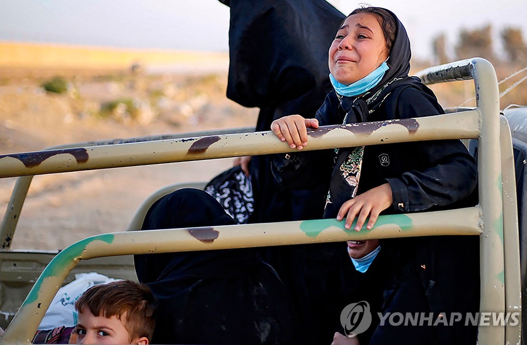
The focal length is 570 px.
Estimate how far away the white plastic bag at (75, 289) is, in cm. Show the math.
Endpoints: (38, 329), (122, 279)
Physical span ≈ 39.6 cm
Apparent span = √((122 - 38)² + (329 - 279)²) = 98 px
Depth = focal length · physical span / apparent span = 570 · 39.6 / 98 = 230.3 cm
